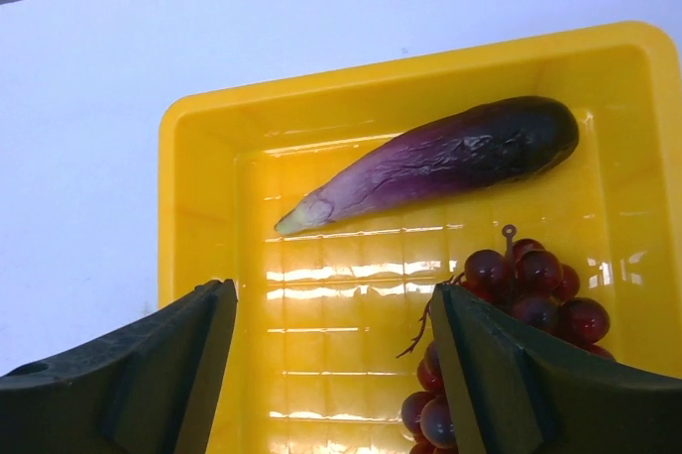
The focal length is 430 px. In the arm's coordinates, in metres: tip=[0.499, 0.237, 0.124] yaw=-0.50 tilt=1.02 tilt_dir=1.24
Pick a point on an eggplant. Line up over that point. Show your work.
Eggplant: at (503, 141)
Going straight down, the gripper lands at: (385, 290)
Error right in the picture ~ 0.065 m
Error up in the picture ~ 0.072 m
Picture right, in the arm's axes = (cos(yaw), sin(yaw)) = (cos(-0.50), sin(-0.50)) = (0.878, -0.479)
Picture up, in the arm's axes = (-sin(yaw), cos(yaw)) = (0.479, 0.878)
Move = error right * picture right + error up * picture up = 0.065 * (0.878, -0.479) + 0.072 * (0.479, 0.878) = (0.092, 0.032) m
Goal = tip + move = (0.499, 0.237) + (0.092, 0.032) = (0.591, 0.269) m
Distance to move = sqrt(0.092**2 + 0.032**2) = 0.097 m
Lined up before moving (within 0.02 m)? 0.097 >= 0.02, so no
